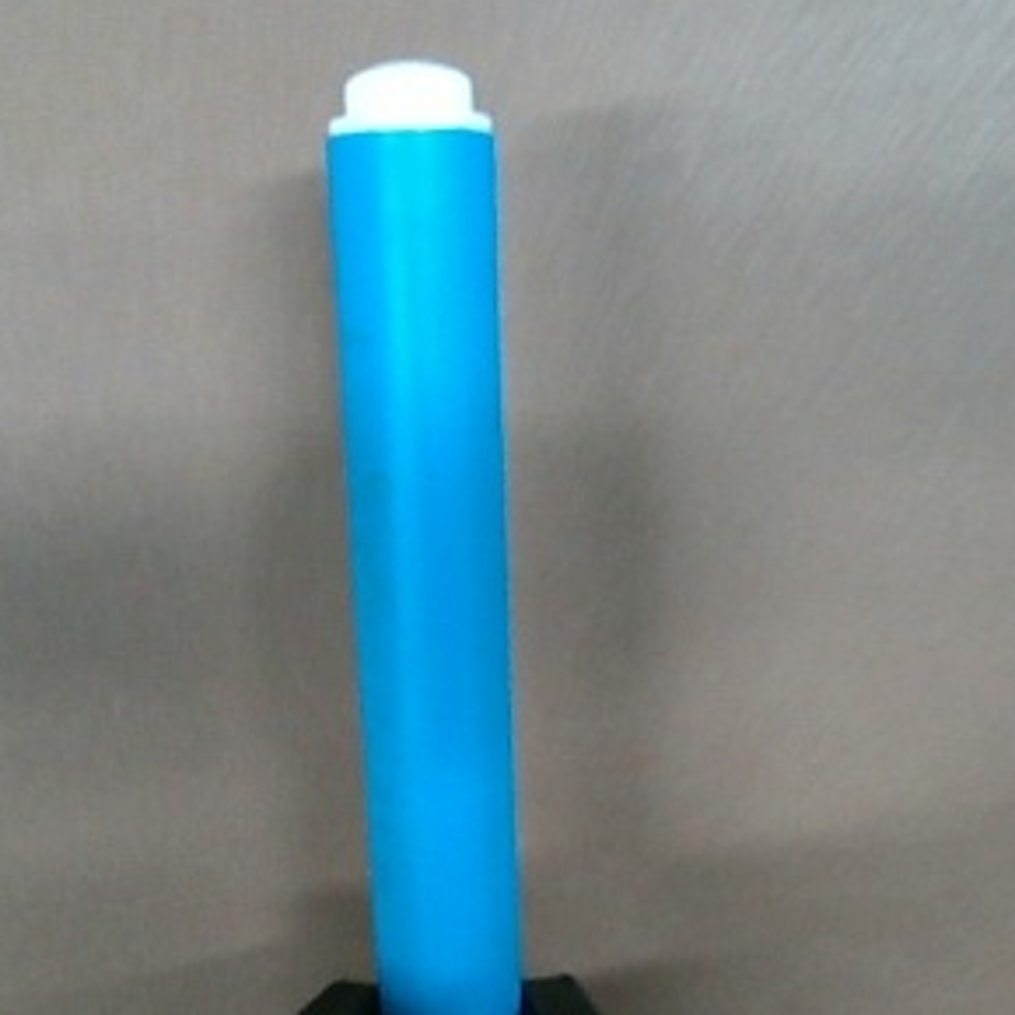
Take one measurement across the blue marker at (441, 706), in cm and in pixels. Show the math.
Actual size ≈ 1.5 cm
Edge pixels: (360, 709), (507, 704)
Size in the image = √((507 − 360)² + (709 − 704)²) = 147 px
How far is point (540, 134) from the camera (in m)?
0.155
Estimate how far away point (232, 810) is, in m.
0.169
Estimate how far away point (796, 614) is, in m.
0.166
